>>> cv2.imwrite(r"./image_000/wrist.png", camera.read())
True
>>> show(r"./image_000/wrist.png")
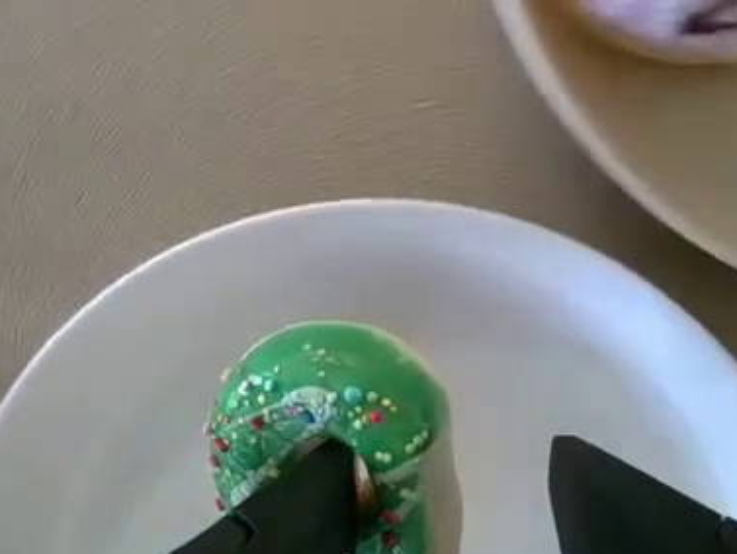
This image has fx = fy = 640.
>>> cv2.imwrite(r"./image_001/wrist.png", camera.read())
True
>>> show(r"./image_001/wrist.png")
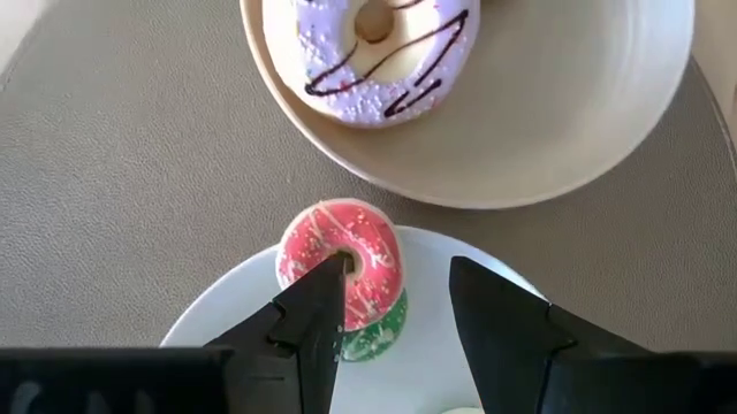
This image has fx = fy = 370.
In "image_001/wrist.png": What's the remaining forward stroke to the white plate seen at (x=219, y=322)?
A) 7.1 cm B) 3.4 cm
B
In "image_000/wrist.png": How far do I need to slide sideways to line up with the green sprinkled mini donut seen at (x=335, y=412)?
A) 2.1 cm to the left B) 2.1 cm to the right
A
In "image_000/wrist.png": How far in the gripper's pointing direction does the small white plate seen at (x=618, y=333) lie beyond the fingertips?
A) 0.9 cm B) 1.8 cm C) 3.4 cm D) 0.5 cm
C
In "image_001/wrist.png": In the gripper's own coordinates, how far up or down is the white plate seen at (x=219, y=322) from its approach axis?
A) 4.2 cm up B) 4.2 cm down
B
